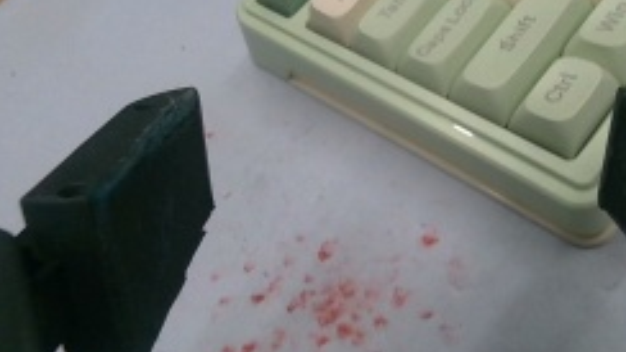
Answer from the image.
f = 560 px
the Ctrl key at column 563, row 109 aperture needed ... 1.7 centimeters
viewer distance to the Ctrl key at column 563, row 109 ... 12.7 centimeters
